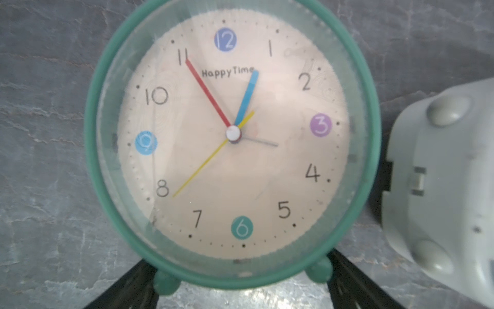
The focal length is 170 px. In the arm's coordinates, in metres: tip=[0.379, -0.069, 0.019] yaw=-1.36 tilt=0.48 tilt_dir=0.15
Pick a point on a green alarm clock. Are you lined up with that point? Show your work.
Green alarm clock: at (232, 133)
Going straight down, the gripper lands at: (245, 253)
Gap right in the image ≈ -0.006 m
Gap up in the image ≈ 0.061 m
Image right, in the arm's axes = (cos(yaw), sin(yaw)) = (cos(-1.36), sin(-1.36)) = (0.209, -0.978)
Image up, in the arm's axes = (-sin(yaw), cos(yaw)) = (0.978, 0.209)
Move = gap right * image right + gap up * image up = -0.006 * (0.209, -0.978) + 0.061 * (0.978, 0.209) = (0.058, 0.019) m
New position = tip + move = (0.379, -0.069) + (0.058, 0.019) = (0.437, -0.050) m
Distance to move = sqrt(0.058^2 + 0.019^2) = 0.061 m
Lined up (within 0.02 m)? 0.061 >= 0.02, so no
